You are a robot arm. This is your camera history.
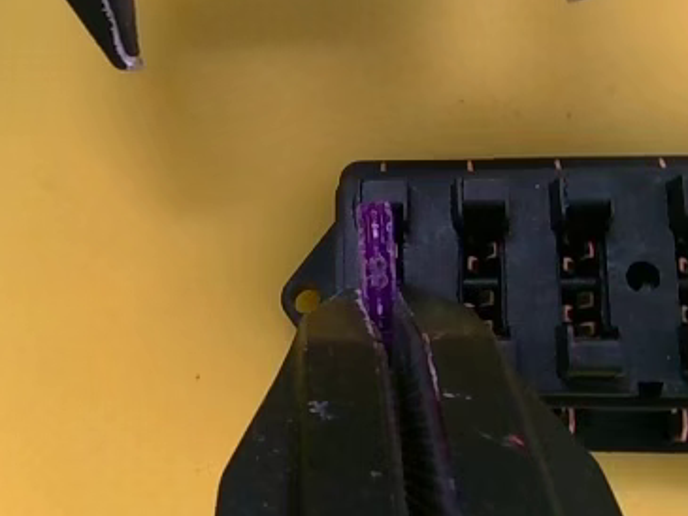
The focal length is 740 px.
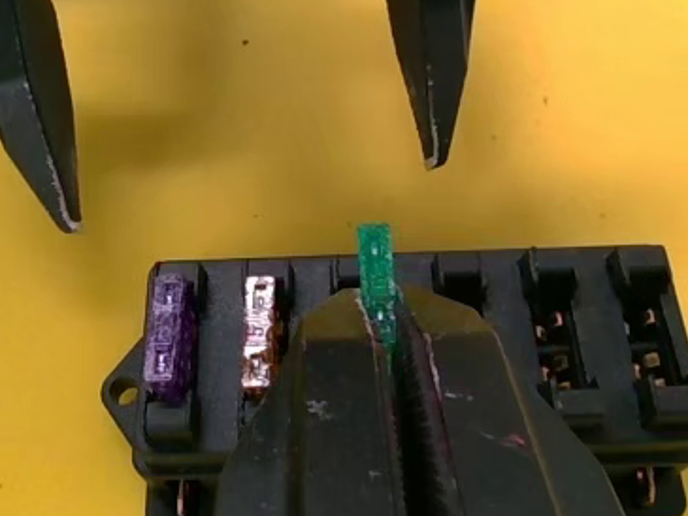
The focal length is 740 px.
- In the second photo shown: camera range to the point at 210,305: 13 centimeters
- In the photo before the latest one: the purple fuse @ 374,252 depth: 10 centimeters
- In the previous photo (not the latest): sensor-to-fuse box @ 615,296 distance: 11 centimeters
